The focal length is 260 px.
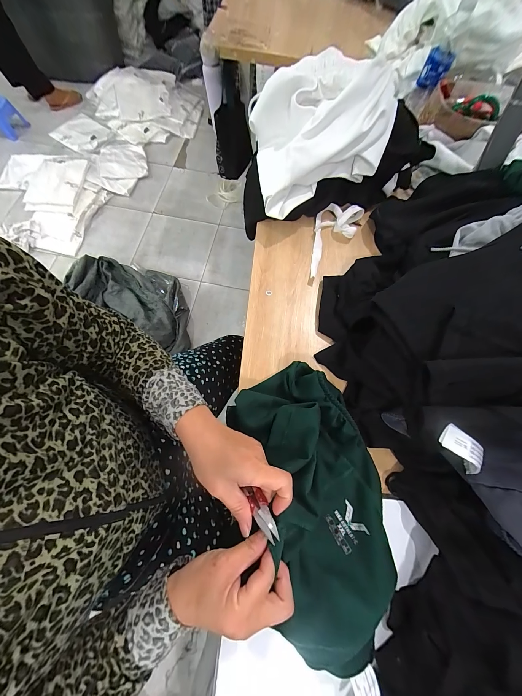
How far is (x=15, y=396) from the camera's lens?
0.19m

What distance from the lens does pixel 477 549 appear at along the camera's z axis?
12.38 inches

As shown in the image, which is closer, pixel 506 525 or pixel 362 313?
pixel 506 525

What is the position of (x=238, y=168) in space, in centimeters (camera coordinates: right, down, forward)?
(-9.5, -76.6, 110.0)

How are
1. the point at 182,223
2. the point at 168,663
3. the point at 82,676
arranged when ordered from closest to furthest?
the point at 82,676 < the point at 168,663 < the point at 182,223

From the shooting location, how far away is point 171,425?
293 mm

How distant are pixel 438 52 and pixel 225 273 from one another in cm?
102.9

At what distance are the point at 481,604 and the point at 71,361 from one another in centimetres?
51.9

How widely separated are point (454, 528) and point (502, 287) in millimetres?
324

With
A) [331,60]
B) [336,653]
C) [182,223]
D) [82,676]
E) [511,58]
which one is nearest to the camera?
[82,676]

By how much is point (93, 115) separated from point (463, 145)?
2.04 metres

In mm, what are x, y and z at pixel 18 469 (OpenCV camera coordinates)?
(-172, 86, 183)

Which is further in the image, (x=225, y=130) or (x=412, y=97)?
(x=225, y=130)

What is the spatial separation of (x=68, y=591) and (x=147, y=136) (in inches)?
83.62

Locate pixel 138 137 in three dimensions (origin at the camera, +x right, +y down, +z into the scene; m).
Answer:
(-0.751, -1.292, 1.577)

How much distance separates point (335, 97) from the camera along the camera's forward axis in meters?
0.49

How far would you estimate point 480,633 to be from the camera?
27.8 cm

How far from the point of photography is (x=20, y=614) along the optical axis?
0.17 meters

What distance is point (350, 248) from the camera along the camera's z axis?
56.4 centimetres

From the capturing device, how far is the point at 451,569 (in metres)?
0.32

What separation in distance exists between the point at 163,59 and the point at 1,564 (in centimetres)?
269.5

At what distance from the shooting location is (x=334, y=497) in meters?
0.37

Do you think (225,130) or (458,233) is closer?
(458,233)
